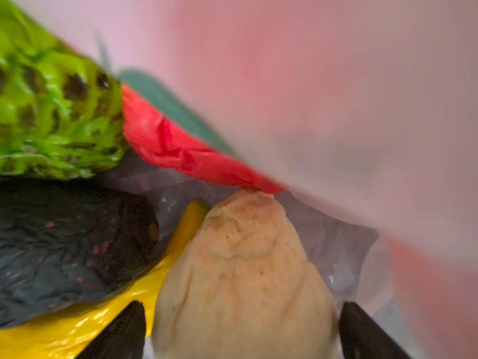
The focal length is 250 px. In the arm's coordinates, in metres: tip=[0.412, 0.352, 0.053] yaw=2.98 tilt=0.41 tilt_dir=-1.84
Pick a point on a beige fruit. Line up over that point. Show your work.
Beige fruit: at (242, 255)
Spot straight below the gripper: (249, 313)
Offset right in the picture ≈ -0.003 m
Offset up in the picture ≈ 0.025 m
Picture right, in the arm's axes = (cos(yaw), sin(yaw)) = (cos(2.98), sin(2.98)) = (-0.987, 0.161)
Picture up, in the arm's axes = (-sin(yaw), cos(yaw)) = (-0.161, -0.987)
Move = offset right × picture right + offset up × picture up = -0.003 × (-0.987, 0.161) + 0.025 × (-0.161, -0.987) = (-0.001, -0.025) m
New position = tip + move = (0.412, 0.352) + (-0.001, -0.025) = (0.411, 0.327) m
Distance to move = √((-0.001)² + (-0.025)²) = 0.025 m
Lined up to begin with (within 0.02 m)? 0.025 ≥ 0.02, so no
